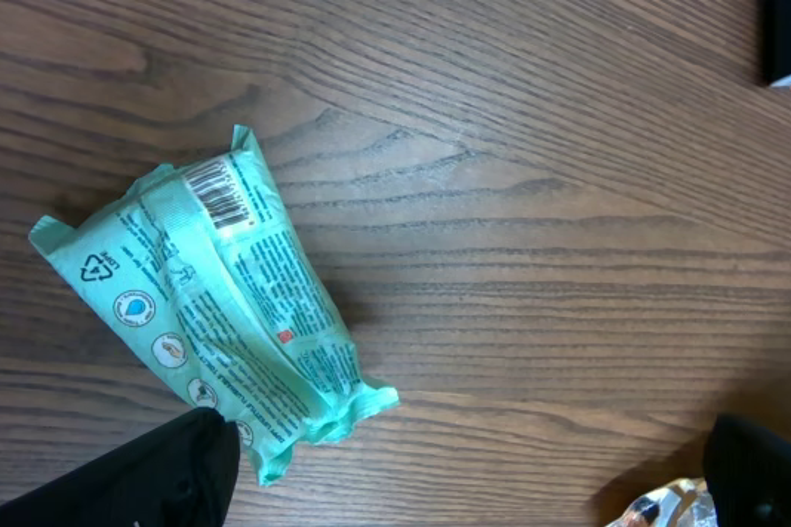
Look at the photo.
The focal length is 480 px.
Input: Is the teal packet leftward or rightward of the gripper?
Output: The teal packet? left.
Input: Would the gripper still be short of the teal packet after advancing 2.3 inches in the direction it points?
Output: yep
